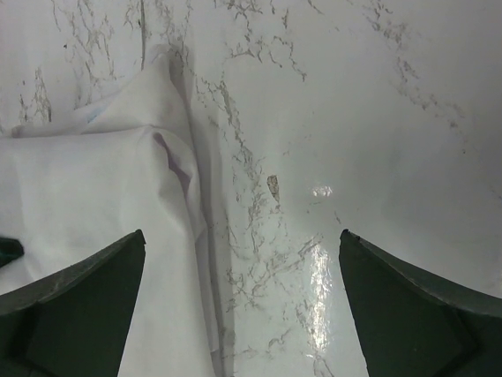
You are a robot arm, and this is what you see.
Left or right: where is the cloth at <67, 192> relative to the jaws?

left

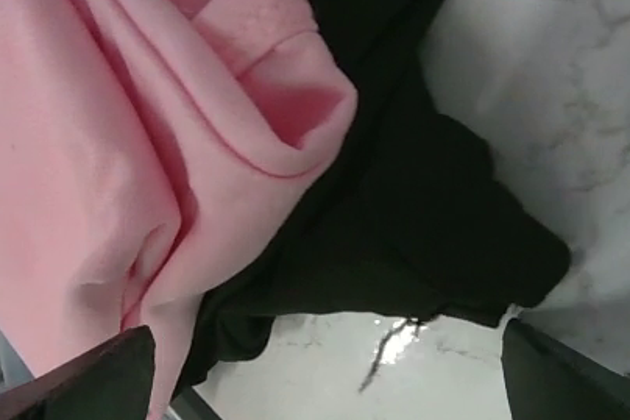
Left or right: where is the cloth at <128, 108> relative to the jaws?

left

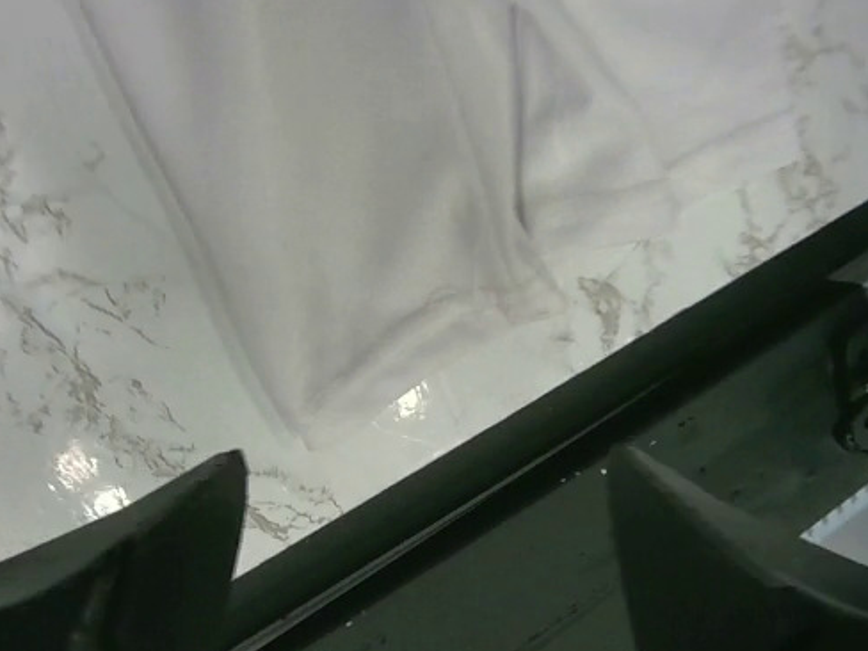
Left or right: where is the cloth at <363, 121> relative to the jaws?

left

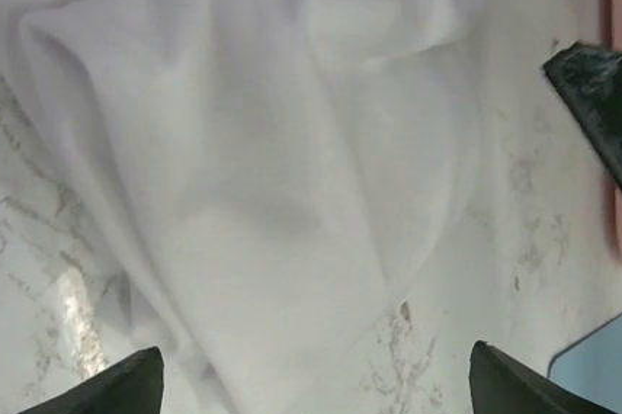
Left or right: where is the cloth at <249, 102> relative to the jaws?

left

